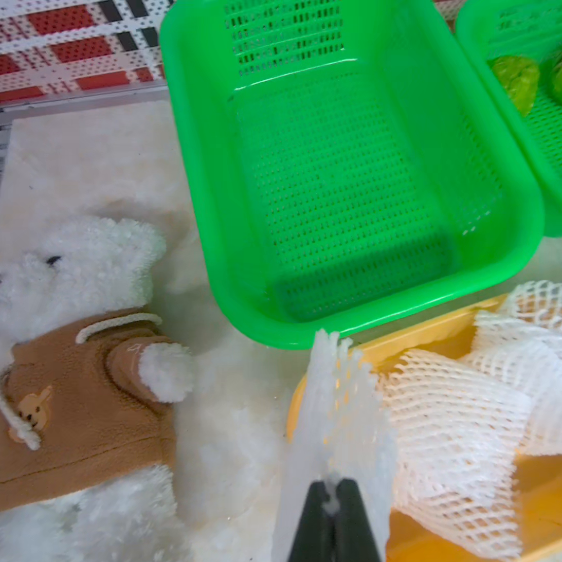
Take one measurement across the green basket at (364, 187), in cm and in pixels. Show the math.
Real span ~ 26.6 cm
Edges: (189, 185), (498, 117)
Span in pixels = sqrt((498 - 189)**2 + (185 - 117)**2) = 316 px
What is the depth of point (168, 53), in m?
0.329
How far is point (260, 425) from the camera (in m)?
0.318
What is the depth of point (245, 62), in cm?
41.4
